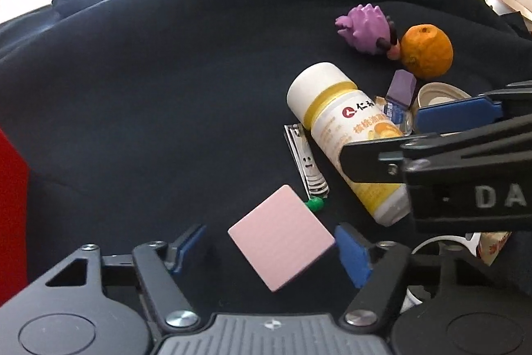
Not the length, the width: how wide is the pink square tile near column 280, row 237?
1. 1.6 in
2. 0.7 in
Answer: 1. 1.6 in
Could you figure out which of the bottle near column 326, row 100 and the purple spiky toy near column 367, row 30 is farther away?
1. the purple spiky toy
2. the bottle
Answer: 1. the purple spiky toy
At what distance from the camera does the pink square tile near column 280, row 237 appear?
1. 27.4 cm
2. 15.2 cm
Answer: 2. 15.2 cm
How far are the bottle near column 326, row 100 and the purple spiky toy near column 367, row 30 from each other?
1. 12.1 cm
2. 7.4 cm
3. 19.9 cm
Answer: 1. 12.1 cm
